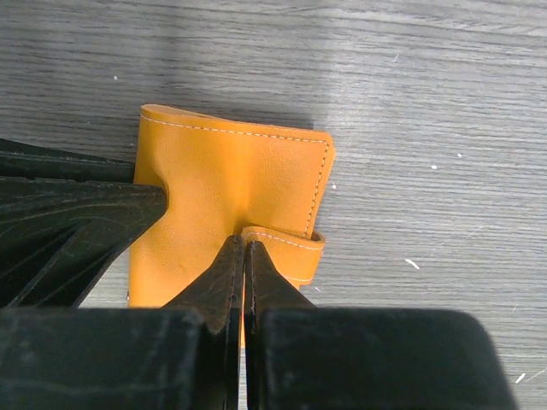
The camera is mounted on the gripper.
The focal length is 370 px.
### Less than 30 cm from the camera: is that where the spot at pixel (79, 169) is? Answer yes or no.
yes

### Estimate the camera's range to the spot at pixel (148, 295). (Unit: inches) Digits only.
6.2

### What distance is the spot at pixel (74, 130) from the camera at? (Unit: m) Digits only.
0.132

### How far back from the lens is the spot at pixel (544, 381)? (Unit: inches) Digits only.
9.6

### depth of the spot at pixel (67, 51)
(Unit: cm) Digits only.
12.1

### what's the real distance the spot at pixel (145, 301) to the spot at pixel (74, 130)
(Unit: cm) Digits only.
7.7

